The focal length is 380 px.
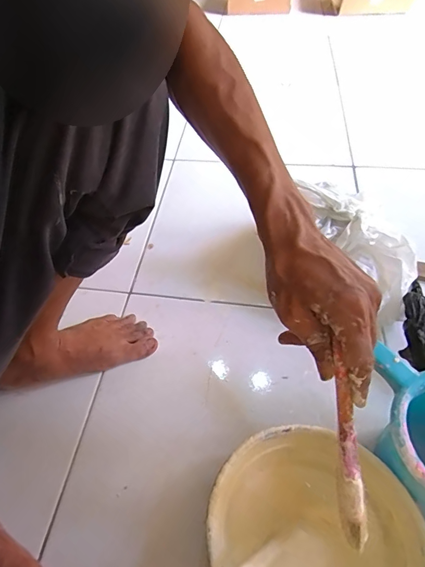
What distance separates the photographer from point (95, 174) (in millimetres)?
320

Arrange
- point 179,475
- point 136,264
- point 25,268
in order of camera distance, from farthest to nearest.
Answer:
point 136,264, point 179,475, point 25,268

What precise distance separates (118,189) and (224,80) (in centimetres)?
13.4

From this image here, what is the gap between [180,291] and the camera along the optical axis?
0.641m

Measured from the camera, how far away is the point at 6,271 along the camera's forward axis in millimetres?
346

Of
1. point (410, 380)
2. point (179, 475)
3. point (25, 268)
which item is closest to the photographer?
point (25, 268)

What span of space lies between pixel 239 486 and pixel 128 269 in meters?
0.387

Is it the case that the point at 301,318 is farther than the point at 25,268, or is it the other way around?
the point at 25,268

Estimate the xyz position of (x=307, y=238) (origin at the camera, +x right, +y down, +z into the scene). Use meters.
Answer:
(0.075, -0.036, 0.315)

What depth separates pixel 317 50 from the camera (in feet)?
4.267

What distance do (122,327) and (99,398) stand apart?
0.110m

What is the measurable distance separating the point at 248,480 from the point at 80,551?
0.650 ft

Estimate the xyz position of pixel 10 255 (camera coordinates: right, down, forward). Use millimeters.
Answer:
(-189, -26, 339)

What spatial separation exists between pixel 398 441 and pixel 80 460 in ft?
1.169

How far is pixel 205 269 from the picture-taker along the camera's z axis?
0.677m

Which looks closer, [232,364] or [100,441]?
[100,441]

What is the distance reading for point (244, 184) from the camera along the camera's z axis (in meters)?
0.352

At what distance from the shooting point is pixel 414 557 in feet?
1.210

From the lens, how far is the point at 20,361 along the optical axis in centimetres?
47.2

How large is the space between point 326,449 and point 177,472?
0.180m

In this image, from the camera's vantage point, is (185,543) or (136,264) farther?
(136,264)

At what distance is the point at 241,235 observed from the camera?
714 millimetres

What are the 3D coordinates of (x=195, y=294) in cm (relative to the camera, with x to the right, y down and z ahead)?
(-3.1, 1.9, 63.7)
